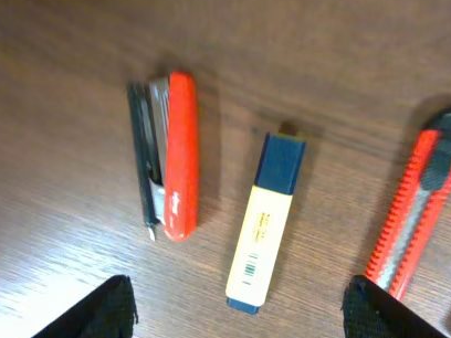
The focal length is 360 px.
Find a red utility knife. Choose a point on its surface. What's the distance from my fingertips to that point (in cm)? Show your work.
Where the fingertips would meet: pixel (240, 292), depth ≈ 9.5 cm
Red utility knife: pixel (163, 98), depth ≈ 22.5 cm
Ahead = object depth - fingertip depth = 22.5 - 9.5 = 13.0 cm
Right of the fingertips ≈ -5.0 cm
Down from the fingertips ≈ -7.5 cm
Total distance = √(ahead² + right² + down²) = √(13.0² + (-5.0)² + (-7.5)²) = 15.8 cm
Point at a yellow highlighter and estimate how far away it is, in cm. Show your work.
Position in the image: (283, 147)
Opposite edges: (241, 311), (287, 136)
Span in the image = √((287 - 241)² + (311 - 136)²) = 181 px
Actual span ≈ 11.6 cm
Distance from the camera = focal length · actual span / span in the image = 360 · 11.6 / 181 = 23.1 cm
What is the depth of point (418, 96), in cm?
21.2
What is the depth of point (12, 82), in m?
0.261
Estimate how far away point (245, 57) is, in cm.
22.8
